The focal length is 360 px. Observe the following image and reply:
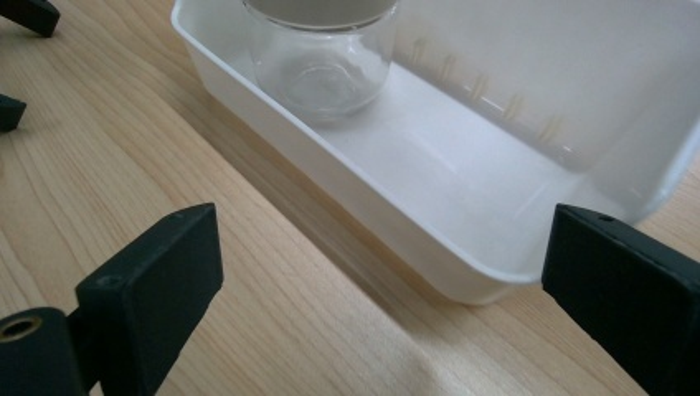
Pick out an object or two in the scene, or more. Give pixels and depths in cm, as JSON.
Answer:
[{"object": "white tray", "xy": [463, 273], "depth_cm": 12.7}]

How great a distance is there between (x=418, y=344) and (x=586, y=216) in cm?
9.6

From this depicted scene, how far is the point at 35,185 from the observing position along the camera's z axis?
0.19m

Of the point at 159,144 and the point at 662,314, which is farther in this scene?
the point at 159,144

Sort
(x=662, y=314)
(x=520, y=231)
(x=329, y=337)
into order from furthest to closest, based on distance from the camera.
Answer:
(x=520, y=231), (x=329, y=337), (x=662, y=314)

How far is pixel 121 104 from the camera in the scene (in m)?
0.22

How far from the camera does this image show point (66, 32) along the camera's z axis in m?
0.26

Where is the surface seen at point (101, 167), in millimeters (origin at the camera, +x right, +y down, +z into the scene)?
(-136, -17, 195)

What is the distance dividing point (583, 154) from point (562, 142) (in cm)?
1.3

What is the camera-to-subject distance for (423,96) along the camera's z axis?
23.7cm

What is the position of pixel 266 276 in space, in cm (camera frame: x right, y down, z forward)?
(-3.8, 3.7, 16.6)

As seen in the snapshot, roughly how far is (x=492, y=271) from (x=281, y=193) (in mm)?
115

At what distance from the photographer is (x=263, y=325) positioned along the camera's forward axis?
0.504ft

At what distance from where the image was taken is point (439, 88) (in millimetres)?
242

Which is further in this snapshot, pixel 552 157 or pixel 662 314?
pixel 552 157

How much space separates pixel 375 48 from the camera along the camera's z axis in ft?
0.58

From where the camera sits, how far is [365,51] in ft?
0.57

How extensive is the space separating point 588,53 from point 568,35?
0.01 meters
